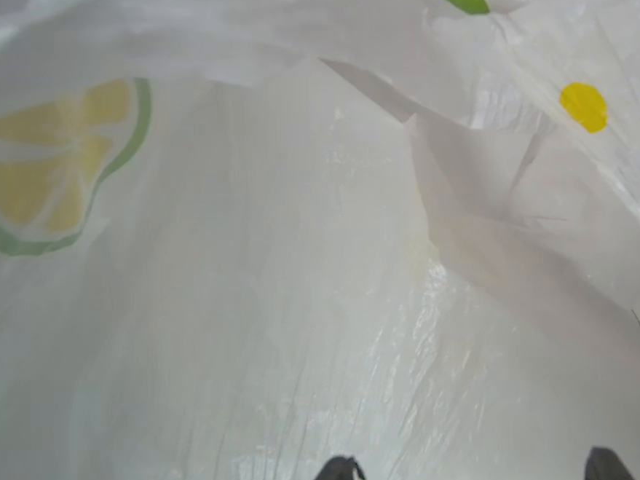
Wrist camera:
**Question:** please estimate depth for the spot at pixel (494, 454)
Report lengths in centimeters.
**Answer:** 17.7

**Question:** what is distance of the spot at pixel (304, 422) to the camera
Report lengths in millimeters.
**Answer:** 213

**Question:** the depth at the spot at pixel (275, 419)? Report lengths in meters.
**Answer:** 0.220

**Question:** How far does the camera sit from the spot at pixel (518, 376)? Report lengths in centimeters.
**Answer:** 17.7

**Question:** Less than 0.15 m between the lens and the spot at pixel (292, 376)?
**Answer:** No

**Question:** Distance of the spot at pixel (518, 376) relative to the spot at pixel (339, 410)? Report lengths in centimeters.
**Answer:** 7.3

